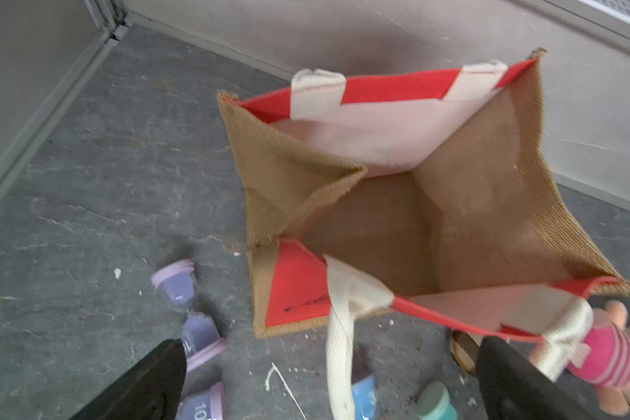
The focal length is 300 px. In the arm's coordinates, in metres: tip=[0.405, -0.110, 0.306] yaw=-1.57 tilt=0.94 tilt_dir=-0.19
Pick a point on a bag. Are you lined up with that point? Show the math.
Bag: pixel (484, 191)
Where the gripper would land if lowered vertically: (270, 348)
Gap right in the picture ≈ 0.179 m
Gap up in the picture ≈ 0.125 m
Picture right, in the arm's axes = (cos(yaw), sin(yaw)) = (cos(-1.57), sin(-1.57)) = (0.001, -1.000)
Picture up, in the arm's axes = (-sin(yaw), cos(yaw)) = (1.000, 0.001)
Move = gap right * picture right + gap up * picture up = 0.179 * (0.001, -1.000) + 0.125 * (1.000, 0.001) = (0.125, -0.179) m
Target = tip + move = (0.405, -0.110) + (0.125, -0.179) = (0.530, -0.289) m
Distance to move = sqrt(0.125^2 + (-0.179)^2) = 0.218 m
Lined up (within 0.02 m)? 0.218 >= 0.02, so no
